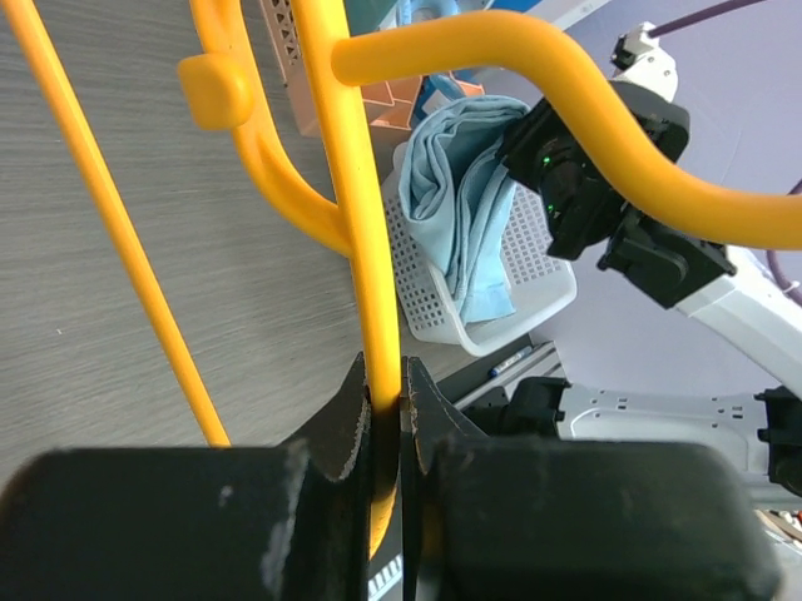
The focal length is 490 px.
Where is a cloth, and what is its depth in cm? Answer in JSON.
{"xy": [439, 174], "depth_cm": 49.4}
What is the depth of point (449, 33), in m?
0.072
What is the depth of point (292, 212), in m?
0.094
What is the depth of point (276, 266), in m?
0.521
